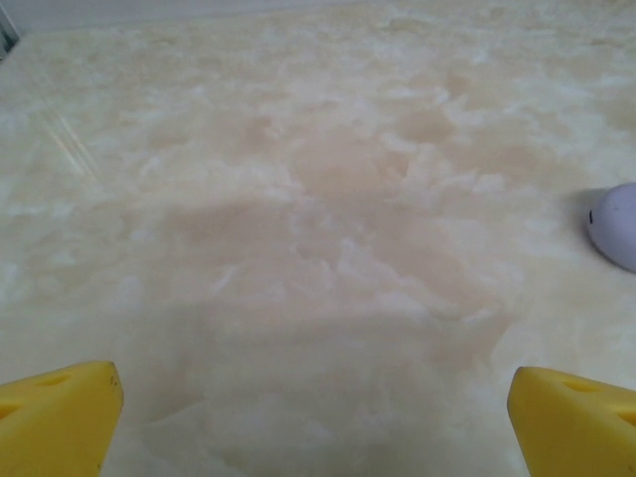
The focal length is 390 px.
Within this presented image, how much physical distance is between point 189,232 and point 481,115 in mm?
200

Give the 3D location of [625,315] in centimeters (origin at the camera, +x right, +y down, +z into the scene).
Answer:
(13.5, 3.2, 16.6)

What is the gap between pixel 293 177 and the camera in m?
0.23

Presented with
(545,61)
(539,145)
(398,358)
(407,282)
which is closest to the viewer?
(398,358)

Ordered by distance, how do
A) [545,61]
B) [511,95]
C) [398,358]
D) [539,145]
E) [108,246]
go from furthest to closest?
[545,61] > [511,95] > [539,145] > [108,246] > [398,358]

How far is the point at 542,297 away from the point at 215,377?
0.15m

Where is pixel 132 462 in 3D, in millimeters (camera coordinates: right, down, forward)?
(-67, 83, 145)

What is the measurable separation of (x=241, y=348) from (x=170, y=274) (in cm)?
5.7

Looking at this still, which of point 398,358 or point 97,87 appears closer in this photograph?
point 398,358

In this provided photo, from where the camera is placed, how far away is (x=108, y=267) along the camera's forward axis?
20.2cm

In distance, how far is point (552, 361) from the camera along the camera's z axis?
15.7 centimetres

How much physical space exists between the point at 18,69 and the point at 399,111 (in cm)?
33.7

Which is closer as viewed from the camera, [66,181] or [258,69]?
[66,181]

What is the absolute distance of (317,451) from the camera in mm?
143

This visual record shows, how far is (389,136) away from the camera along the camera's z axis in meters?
0.25

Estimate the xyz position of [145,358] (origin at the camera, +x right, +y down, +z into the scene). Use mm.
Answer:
(-72, 51, 170)

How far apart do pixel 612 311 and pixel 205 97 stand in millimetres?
281

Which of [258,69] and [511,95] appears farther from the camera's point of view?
[258,69]

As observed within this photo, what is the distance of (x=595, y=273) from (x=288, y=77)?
9.47 inches

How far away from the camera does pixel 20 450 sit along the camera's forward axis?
0.06m

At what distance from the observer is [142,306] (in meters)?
0.19

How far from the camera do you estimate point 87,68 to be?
33.5cm

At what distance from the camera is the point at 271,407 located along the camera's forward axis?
15.4cm
